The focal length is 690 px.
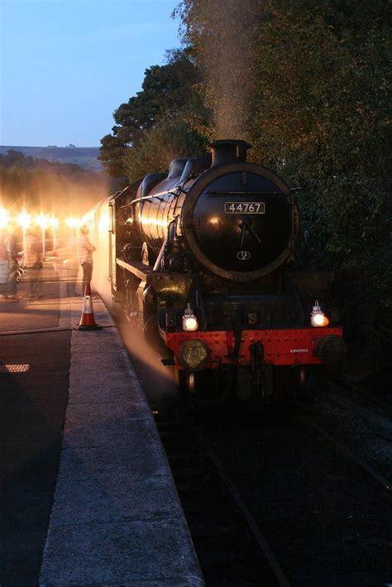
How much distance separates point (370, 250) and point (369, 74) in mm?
2369

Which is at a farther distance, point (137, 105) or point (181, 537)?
point (137, 105)

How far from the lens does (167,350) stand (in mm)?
7434

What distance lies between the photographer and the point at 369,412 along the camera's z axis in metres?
7.59

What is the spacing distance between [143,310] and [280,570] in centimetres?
427

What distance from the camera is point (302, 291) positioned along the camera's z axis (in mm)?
7586

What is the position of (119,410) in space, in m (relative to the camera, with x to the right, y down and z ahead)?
(-0.74, 1.12, 6.62)

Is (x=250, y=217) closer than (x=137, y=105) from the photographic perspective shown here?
Yes

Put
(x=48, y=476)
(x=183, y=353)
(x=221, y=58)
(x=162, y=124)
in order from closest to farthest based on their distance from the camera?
(x=48, y=476)
(x=183, y=353)
(x=221, y=58)
(x=162, y=124)

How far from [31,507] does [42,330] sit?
7.58m

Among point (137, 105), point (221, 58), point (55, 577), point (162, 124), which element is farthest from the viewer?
point (137, 105)

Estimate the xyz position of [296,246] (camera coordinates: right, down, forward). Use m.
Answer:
(1.14, -0.53, 7.79)

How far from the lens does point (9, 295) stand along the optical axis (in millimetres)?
17328

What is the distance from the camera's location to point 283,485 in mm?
5516

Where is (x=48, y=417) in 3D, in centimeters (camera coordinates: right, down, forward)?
(-135, 114, 631)

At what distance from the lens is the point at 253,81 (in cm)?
1468

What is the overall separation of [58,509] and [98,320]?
8.80 metres

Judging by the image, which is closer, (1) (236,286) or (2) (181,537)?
(2) (181,537)

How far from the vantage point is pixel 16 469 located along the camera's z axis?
4898mm

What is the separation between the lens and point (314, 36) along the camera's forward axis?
35.5 ft

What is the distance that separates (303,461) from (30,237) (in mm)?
16837

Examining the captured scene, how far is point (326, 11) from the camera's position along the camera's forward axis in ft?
43.6

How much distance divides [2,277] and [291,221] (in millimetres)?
11238
